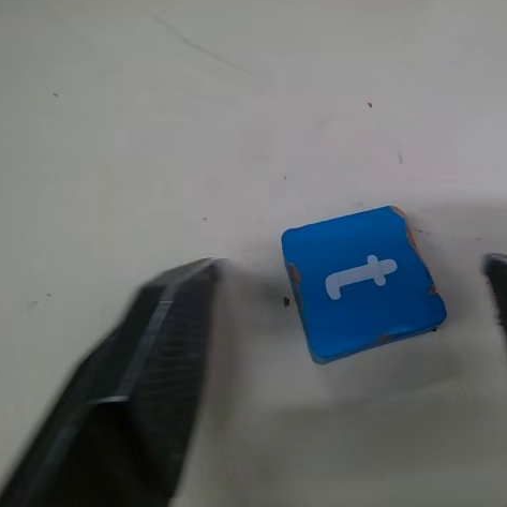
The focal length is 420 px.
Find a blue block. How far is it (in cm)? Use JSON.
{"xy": [367, 295], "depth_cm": 9.8}
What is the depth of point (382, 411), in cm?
9.8
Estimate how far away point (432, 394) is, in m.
0.099
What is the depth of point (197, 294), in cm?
8.7
